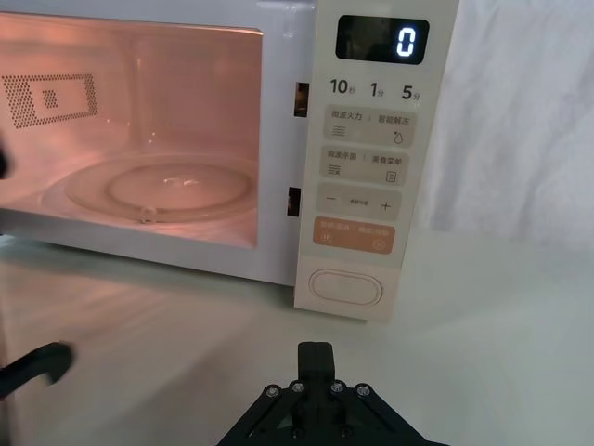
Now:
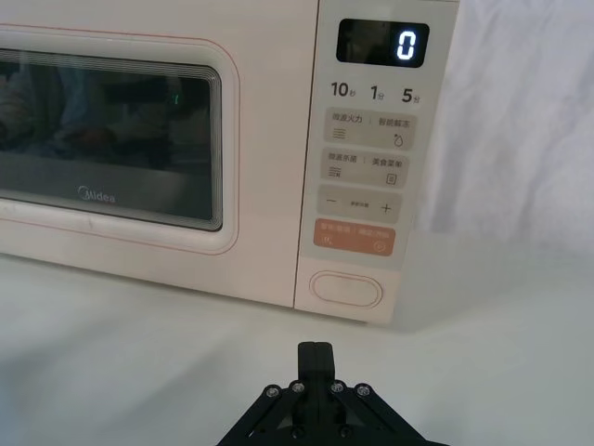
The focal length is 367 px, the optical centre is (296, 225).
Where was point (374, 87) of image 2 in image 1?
[374, 84]
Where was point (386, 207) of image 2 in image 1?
[386, 205]
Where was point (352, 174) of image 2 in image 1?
[351, 171]
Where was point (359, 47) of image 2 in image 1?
[359, 44]
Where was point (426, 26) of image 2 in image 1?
[426, 22]
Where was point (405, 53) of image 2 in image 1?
[404, 50]
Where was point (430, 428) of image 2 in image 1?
[430, 429]
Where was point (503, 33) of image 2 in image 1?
[503, 31]
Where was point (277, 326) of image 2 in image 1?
[277, 324]
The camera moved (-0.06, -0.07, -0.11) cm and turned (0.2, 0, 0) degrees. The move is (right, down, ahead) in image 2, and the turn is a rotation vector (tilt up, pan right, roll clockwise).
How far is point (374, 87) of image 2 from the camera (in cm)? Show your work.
Match in image 1: (374, 84)
Lens distortion: small
Without the rotation = (374, 84) rotated by (-0.2, 0, 0) degrees = (374, 85)
Shift in y = 85 - 87 = -2 px, too small to triangulate
Depth ≈ 22.8 cm
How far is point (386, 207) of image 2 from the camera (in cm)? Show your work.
Match in image 1: (386, 205)
Lens distortion: small
Without the rotation = (386, 205) rotated by (-0.2, 0, 0) degrees = (386, 206)
Shift in y = 206 - 207 = -1 px, too small to triangulate
Depth ≈ 25.7 cm
